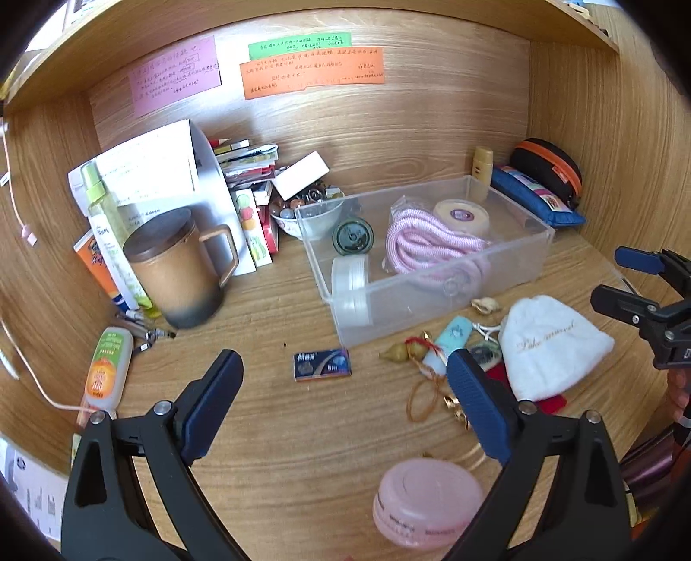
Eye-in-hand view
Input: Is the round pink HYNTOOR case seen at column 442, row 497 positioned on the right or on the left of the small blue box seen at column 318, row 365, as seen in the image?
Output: right
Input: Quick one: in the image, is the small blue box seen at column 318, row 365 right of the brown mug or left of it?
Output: right
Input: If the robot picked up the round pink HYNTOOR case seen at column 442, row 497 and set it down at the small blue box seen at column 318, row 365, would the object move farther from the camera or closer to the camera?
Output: farther
